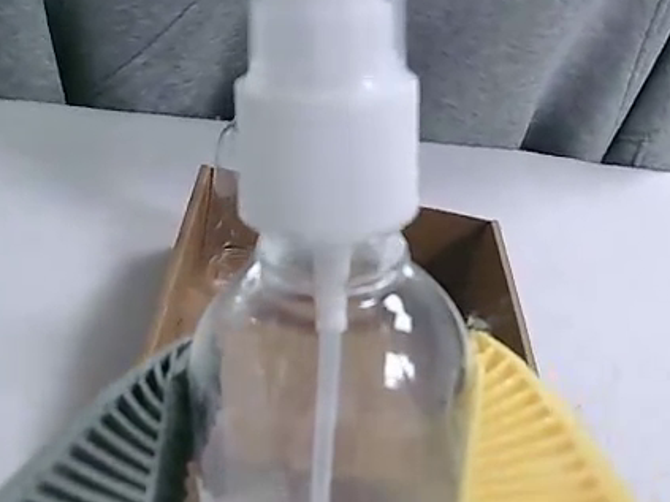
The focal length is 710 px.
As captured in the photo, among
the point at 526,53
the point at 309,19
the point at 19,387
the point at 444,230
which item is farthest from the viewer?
the point at 526,53

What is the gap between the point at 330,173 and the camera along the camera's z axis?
9.0cm

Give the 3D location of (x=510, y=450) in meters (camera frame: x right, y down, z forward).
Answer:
(0.023, 0.027, 0.099)

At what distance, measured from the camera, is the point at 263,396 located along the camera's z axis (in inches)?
3.93

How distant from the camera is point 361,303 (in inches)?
3.81

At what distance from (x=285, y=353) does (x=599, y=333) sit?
331 millimetres

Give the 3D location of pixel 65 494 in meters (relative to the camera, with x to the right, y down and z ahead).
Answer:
(-0.032, 0.029, 0.086)

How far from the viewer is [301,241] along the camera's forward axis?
9.4 centimetres

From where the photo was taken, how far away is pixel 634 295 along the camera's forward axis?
0.42 metres

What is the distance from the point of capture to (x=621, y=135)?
0.52 meters

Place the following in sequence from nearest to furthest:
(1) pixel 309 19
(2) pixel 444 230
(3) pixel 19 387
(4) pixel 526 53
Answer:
(1) pixel 309 19, (3) pixel 19 387, (2) pixel 444 230, (4) pixel 526 53

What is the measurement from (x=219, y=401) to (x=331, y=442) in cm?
1.8

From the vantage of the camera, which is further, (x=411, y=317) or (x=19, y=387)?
(x=19, y=387)

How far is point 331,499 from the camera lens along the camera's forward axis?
0.10 meters

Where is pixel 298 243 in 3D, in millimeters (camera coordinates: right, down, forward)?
(-5, -1, 94)

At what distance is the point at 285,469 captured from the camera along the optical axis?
0.10m

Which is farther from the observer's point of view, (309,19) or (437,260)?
(437,260)

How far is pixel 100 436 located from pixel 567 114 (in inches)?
18.25

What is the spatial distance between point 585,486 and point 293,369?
0.04 metres

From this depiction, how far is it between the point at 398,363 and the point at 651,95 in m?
0.47

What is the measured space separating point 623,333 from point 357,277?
33.9 centimetres

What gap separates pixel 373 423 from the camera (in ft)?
0.32
